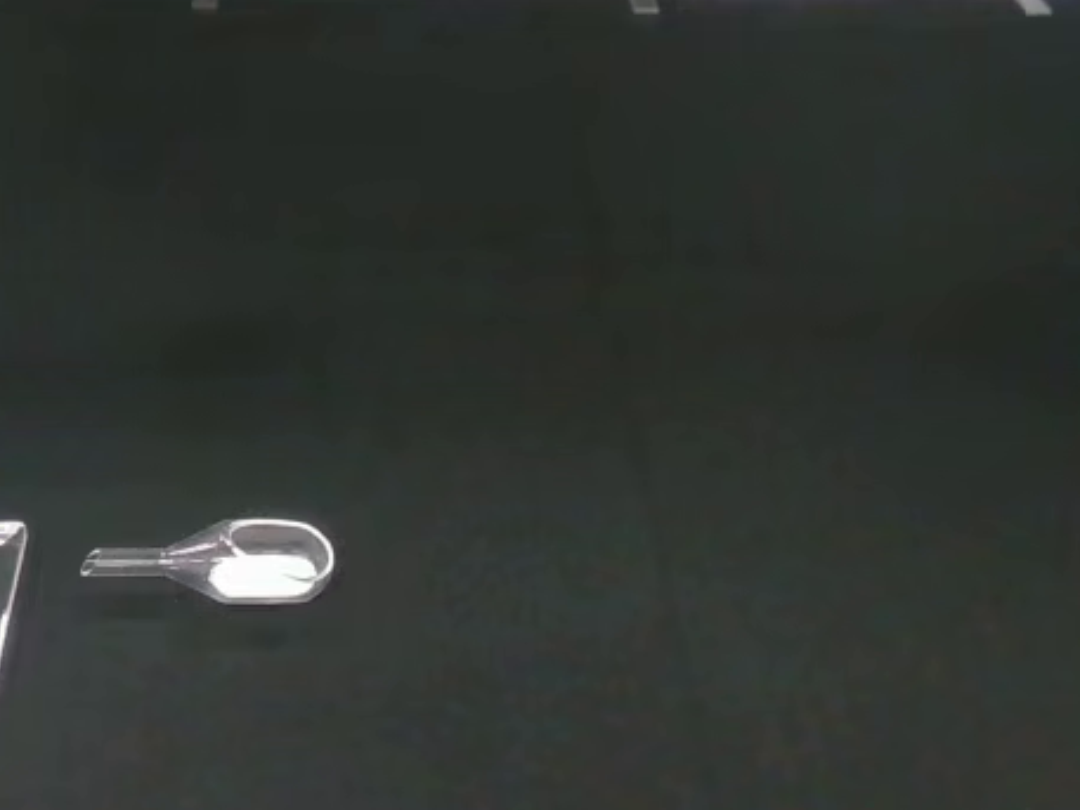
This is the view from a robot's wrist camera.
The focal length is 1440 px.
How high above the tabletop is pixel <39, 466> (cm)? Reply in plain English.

Measured up from the tabletop, pixel <39, 466> is at 0.0 centimetres.

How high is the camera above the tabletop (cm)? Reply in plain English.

The lens's height over the tabletop is 49.4 centimetres.

